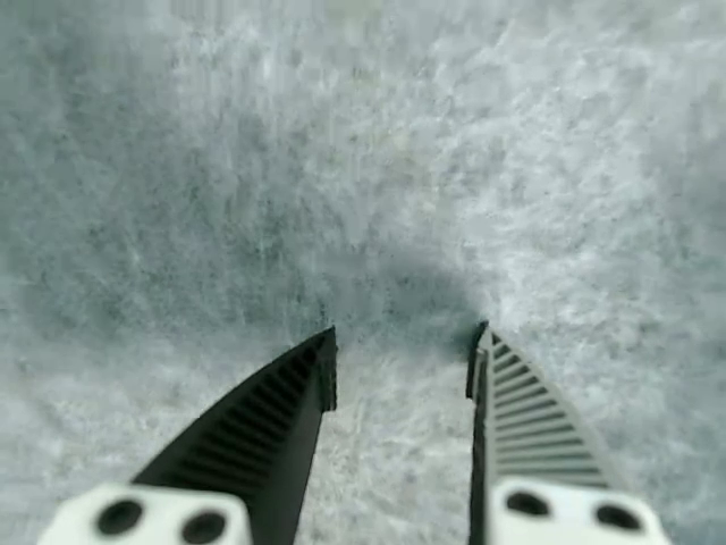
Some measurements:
Depth to the spot at (99, 150), please. [cm] Tell me briefly. -> Roughly 11.2 cm.
Which one's further back, the spot at (597, 78) or the spot at (420, 489)? Tell me briefly. -> The farther one is the spot at (420, 489).
Tell me the distance between the camera and the spot at (296, 124). [cm] Tell me briefly. -> Estimated at 11.0 cm.
Measure the straight-line distance from the spot at (604, 333) to the spot at (631, 447). [cm] Tell me briefly. -> The distance is about 3.1 cm.
Along the viewing direction, how far away is the spot at (604, 333) (cm)? Tell me briefly. -> The spot at (604, 333) sits about 12.0 cm away.
